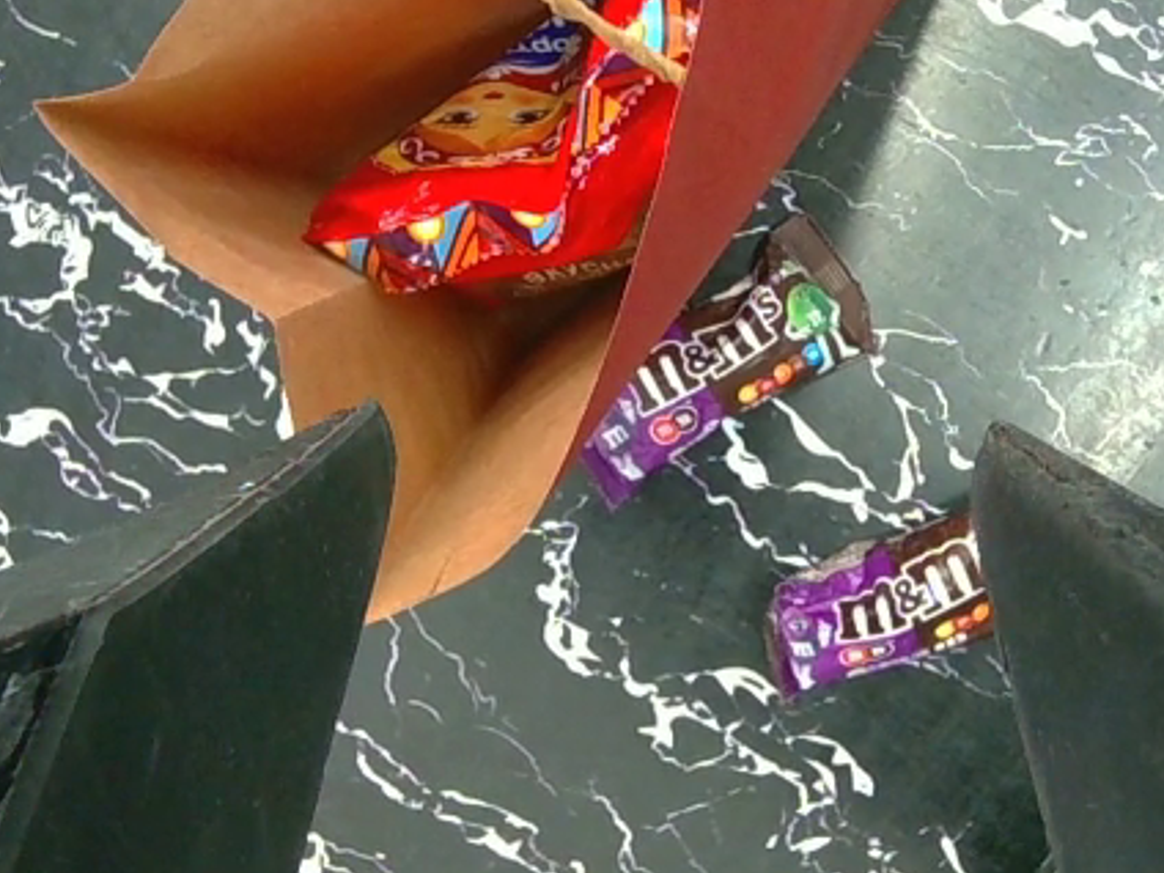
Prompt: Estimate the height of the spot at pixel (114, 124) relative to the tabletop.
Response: 27.1 cm

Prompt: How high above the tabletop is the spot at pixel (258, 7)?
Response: 25.8 cm

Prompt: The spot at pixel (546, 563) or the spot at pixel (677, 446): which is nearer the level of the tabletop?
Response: The spot at pixel (546, 563)

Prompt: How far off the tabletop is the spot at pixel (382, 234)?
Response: 20.0 cm

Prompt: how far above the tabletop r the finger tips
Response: 29.8 cm

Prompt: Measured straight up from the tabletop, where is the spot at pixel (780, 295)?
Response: 2.1 cm

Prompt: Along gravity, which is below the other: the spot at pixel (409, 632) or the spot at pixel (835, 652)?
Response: The spot at pixel (409, 632)

